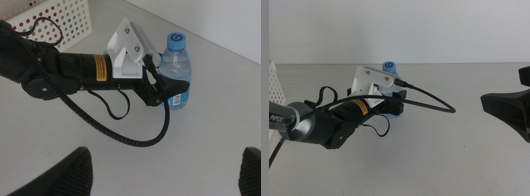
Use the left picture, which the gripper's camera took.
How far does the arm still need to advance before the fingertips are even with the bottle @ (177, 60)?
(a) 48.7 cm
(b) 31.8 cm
b
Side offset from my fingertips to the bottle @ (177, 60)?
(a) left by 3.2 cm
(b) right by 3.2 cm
b
